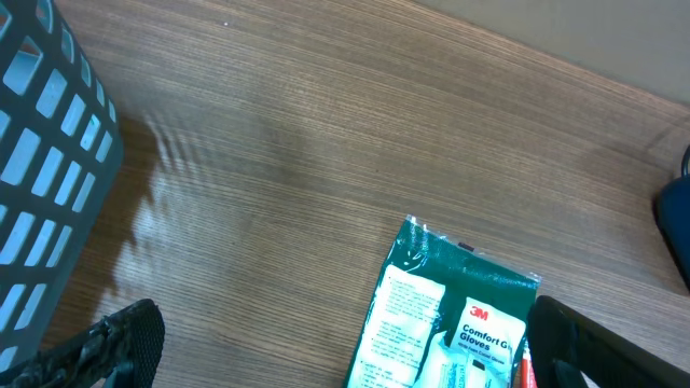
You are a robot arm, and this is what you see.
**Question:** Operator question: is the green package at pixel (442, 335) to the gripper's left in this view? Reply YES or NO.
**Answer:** NO

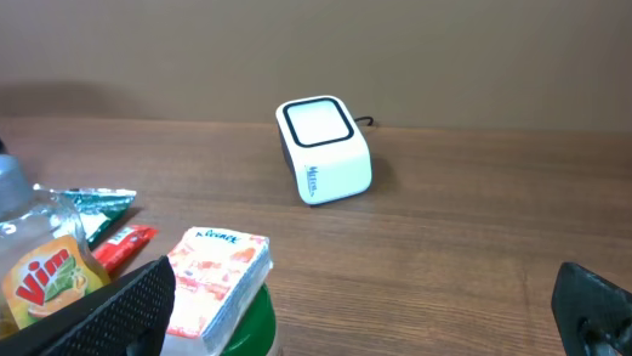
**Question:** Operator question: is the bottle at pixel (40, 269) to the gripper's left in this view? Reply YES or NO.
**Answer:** YES

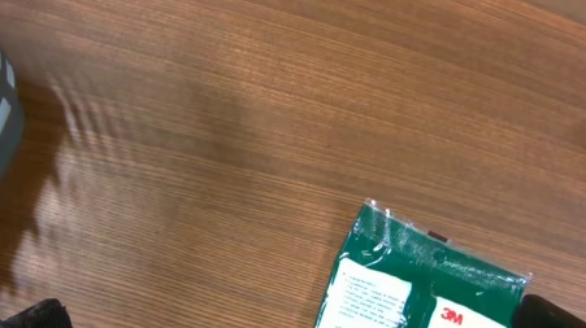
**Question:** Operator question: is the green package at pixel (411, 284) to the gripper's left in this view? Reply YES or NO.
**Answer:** NO

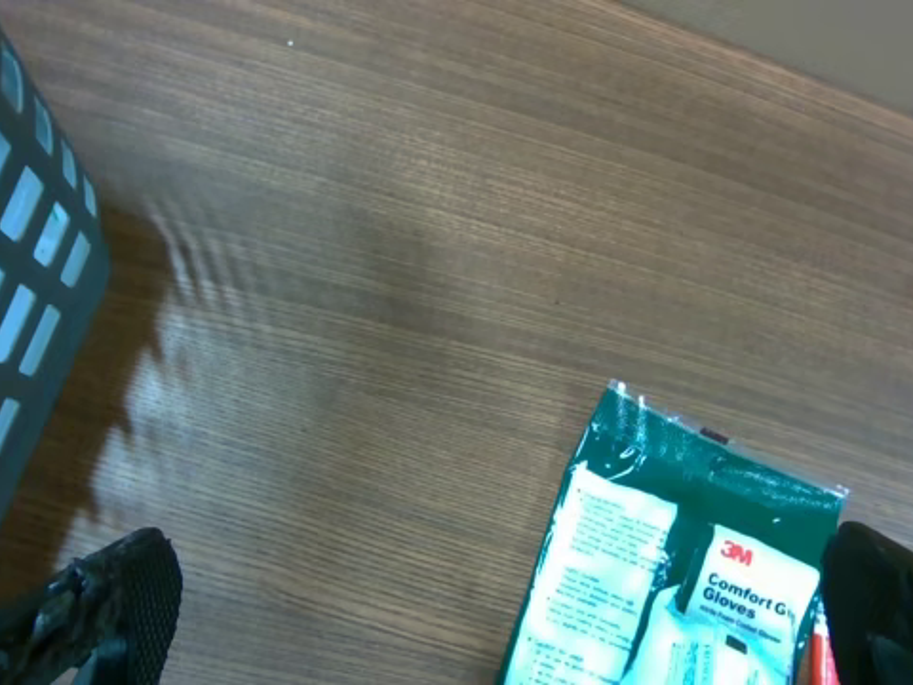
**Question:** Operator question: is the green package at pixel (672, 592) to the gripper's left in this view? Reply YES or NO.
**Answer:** NO

